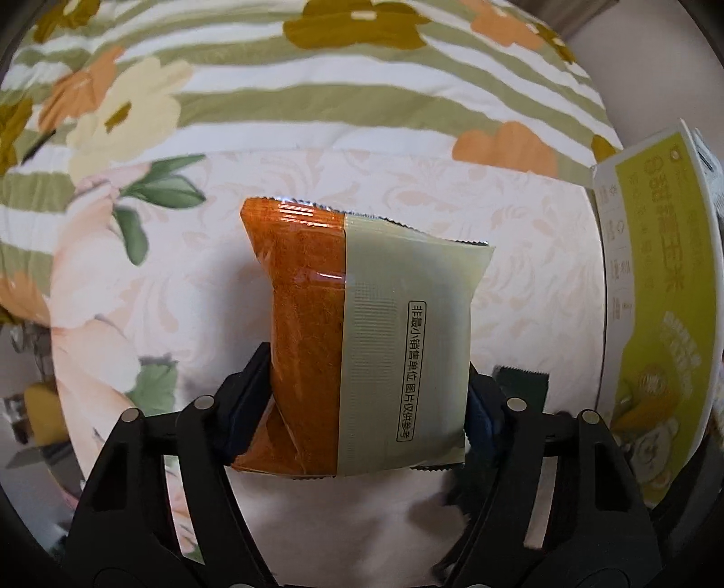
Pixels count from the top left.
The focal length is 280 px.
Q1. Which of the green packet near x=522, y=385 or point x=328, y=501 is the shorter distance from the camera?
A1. Point x=328, y=501

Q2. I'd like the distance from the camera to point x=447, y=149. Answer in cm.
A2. 35.7 cm

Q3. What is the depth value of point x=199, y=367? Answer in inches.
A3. 4.3 in

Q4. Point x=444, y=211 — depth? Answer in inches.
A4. 5.6 in

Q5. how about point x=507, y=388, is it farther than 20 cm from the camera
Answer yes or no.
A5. No

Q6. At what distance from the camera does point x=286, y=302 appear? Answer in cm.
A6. 8.0 cm

